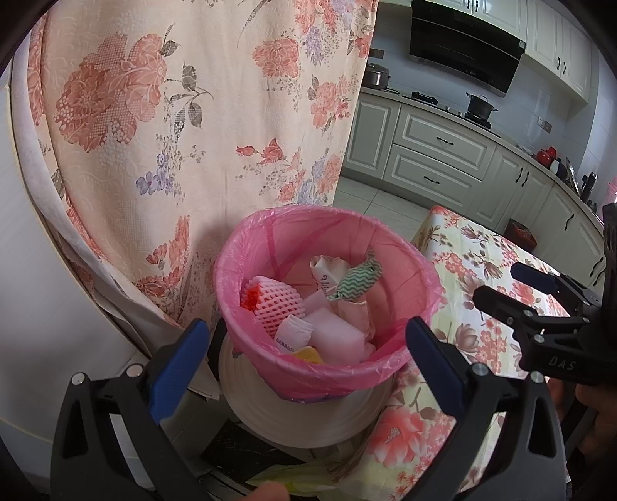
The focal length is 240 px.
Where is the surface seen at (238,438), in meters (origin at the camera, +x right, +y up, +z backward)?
(-0.227, -0.614, -0.590)

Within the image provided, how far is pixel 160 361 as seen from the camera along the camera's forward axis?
7.1 cm

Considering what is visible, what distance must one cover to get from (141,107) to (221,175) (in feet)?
0.558

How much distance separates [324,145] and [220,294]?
0.453 meters

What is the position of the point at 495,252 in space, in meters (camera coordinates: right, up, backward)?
(0.442, 0.005, -0.430)

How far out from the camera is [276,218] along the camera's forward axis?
0.311 metres

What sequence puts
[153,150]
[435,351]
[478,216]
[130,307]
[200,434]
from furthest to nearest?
[478,216], [200,434], [130,307], [153,150], [435,351]

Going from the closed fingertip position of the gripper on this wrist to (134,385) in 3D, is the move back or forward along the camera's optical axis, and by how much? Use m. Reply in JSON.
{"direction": "back", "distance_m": 0.076}

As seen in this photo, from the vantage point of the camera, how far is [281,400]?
1.051ft

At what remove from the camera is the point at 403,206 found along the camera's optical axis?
1.707 meters

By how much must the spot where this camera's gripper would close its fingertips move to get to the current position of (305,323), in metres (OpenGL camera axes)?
(-0.002, -0.055, -0.167)

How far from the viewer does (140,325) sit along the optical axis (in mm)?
211

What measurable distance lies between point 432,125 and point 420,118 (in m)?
0.097

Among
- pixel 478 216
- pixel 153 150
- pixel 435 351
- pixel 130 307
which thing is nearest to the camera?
pixel 435 351

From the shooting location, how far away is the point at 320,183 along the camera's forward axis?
1.986 feet

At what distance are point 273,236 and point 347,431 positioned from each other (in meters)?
0.327

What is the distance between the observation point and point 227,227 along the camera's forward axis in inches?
13.83

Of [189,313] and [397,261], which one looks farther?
[397,261]

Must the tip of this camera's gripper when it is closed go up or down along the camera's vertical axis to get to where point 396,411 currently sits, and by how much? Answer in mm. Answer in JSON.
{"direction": "down", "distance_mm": 141}

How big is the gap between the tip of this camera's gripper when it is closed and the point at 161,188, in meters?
0.168

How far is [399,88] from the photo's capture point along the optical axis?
1.619m

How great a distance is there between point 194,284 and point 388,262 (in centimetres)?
26.2

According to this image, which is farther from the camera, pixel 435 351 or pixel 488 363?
pixel 488 363

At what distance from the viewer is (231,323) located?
7.51 inches

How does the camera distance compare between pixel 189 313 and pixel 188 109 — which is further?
pixel 189 313

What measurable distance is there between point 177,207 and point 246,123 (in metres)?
0.155

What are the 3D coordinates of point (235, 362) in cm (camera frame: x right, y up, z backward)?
(-12.0, -18.1, -35.7)
